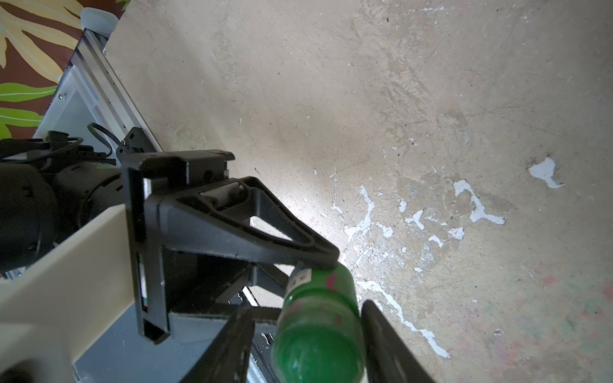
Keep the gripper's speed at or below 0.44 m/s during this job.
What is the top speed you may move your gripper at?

0.44 m/s

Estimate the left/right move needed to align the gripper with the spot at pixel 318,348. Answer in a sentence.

The lateral move that lines the hand up with the spot at pixel 318,348 is 0.4 cm right.

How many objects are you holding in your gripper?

One

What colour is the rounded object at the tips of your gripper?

Green

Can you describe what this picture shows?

A black gripper holds a shiny green rounded object above a worn grey surface with white patches, with a leaf-patterned area in the top left corner.

